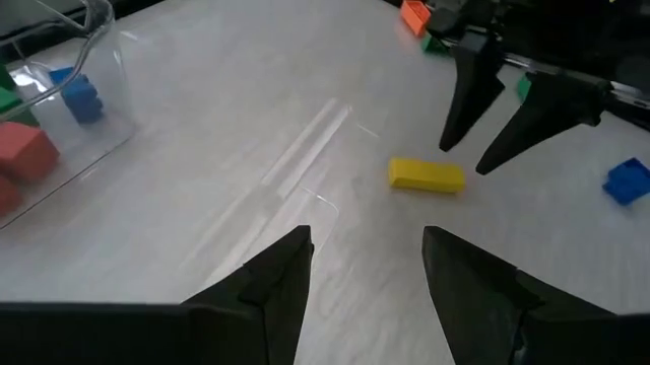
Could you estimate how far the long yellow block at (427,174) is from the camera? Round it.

~0.32 m

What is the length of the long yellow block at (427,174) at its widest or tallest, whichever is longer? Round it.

~0.08 m

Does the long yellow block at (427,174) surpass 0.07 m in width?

nope

